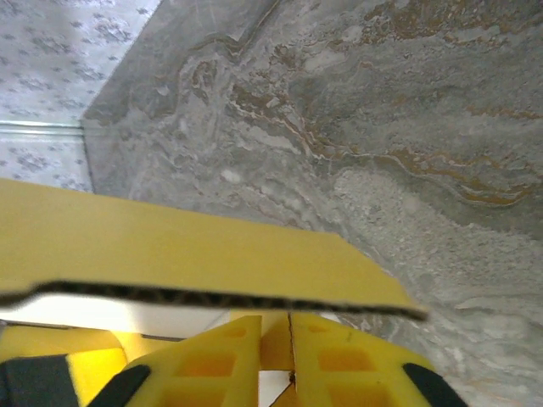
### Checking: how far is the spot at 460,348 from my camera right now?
22.2 cm.

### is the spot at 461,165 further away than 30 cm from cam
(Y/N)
N.

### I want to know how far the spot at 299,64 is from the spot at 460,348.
25.2 cm.

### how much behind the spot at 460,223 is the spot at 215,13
14.5 cm.

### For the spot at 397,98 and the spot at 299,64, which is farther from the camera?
The spot at 299,64.

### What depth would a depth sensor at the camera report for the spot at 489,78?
19.3 cm.

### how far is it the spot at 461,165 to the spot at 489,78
5.3 cm.

